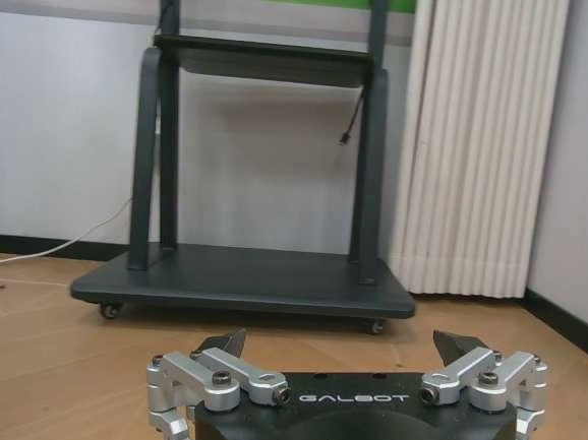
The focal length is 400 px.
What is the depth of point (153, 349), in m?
0.725
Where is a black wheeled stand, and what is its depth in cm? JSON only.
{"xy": [166, 271], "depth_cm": 89.3}
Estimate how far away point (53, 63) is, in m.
1.112
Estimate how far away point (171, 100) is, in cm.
100.8
